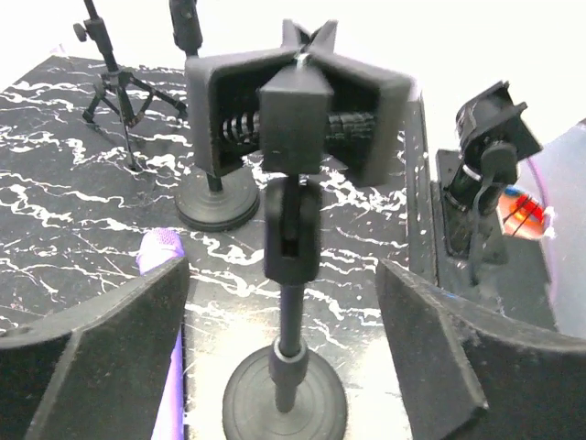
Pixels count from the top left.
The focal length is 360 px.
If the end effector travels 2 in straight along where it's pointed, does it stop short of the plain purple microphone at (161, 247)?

Yep

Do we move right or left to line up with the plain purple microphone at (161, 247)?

Left, judging by the image.

